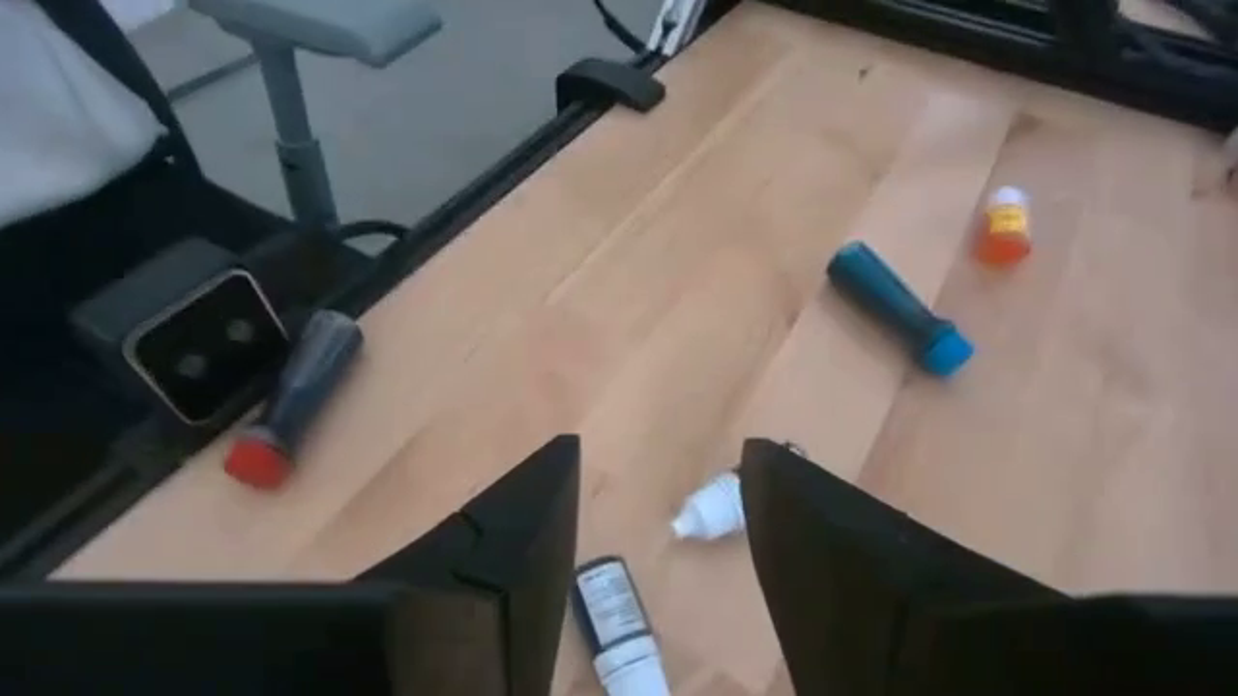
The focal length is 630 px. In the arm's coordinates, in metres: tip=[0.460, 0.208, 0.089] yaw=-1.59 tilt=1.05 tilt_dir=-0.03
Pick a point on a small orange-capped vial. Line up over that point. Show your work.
Small orange-capped vial: at (1002, 225)
Going straight down, the gripper lands at: (643, 608)
Error right in the picture: about 0.165 m
Error up in the picture: about 0.167 m
Picture right, in the arm's axes = (cos(yaw), sin(yaw)) = (cos(-1.59), sin(-1.59)) = (-0.019, -1.000)
Picture up, in the arm's axes = (-sin(yaw), cos(yaw)) = (1.000, -0.019)
Move = error right * picture right + error up * picture up = 0.165 * (-0.019, -1.000) + 0.167 * (1.000, -0.019) = (0.164, -0.168) m
Goal = tip + move = (0.460, 0.208) + (0.164, -0.168) = (0.624, 0.040) m
Distance to move = sqrt(0.164^2 + (-0.168)^2) = 0.235 m
Lined up already (within 0.02 m)? 0.235 >= 0.02, so no
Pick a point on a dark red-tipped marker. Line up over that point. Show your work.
Dark red-tipped marker: at (291, 395)
Going straight down, the gripper lands at: (643, 608)
Error right in the picture: about -0.118 m
Error up in the picture: about 0.068 m
Picture right, in the arm's axes = (cos(yaw), sin(yaw)) = (cos(-1.59), sin(-1.59)) = (-0.019, -1.000)
Picture up, in the arm's axes = (-sin(yaw), cos(yaw)) = (1.000, -0.019)
Move = error right * picture right + error up * picture up = -0.118 * (-0.019, -1.000) + 0.068 * (1.000, -0.019) = (0.070, 0.117) m
Goal = tip + move = (0.460, 0.208) + (0.070, 0.117) = (0.530, 0.325) m
Distance to move = sqrt(0.070^2 + 0.117^2) = 0.136 m
Lined up already (within 0.02 m)? 0.136 >= 0.02, so no
